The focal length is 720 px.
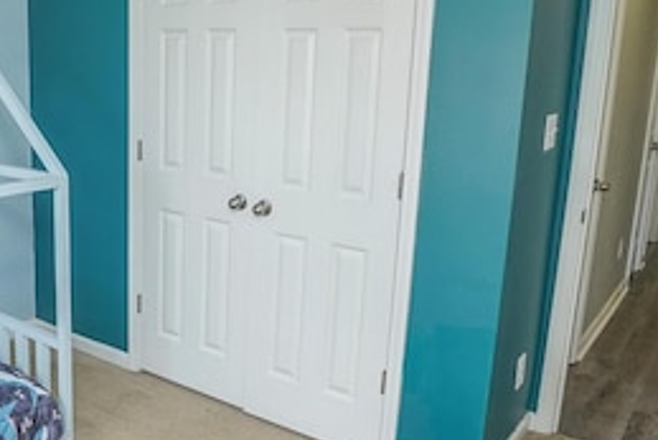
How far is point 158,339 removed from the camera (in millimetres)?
3263

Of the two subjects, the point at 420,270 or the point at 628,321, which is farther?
the point at 628,321

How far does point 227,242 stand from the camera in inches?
118

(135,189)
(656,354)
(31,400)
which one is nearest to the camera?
(31,400)

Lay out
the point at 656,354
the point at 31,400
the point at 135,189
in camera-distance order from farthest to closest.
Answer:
the point at 656,354, the point at 135,189, the point at 31,400

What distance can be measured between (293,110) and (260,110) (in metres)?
0.15

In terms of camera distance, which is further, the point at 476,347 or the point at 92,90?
the point at 92,90

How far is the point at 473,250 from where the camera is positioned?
2.53 meters

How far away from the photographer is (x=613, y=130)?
392 centimetres

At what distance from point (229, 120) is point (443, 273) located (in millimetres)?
1001

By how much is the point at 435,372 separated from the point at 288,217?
756 mm

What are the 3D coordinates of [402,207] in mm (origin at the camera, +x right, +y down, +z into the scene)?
(224, -46, 2598)

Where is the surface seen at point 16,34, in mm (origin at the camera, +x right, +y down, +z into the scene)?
(-1520, -911, 3276)

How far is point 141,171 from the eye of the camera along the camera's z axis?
124 inches

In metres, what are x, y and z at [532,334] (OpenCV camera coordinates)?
(0.74, 0.44, 3.08)

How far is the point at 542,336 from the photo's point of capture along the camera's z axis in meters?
3.18

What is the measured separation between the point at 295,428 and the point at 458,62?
5.04 ft

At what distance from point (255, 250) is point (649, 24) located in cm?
252

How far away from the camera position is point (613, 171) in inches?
164

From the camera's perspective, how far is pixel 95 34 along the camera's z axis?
123 inches

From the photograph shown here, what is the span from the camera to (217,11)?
2816 millimetres

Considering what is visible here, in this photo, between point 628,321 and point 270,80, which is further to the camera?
point 628,321

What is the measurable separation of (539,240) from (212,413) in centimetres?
146
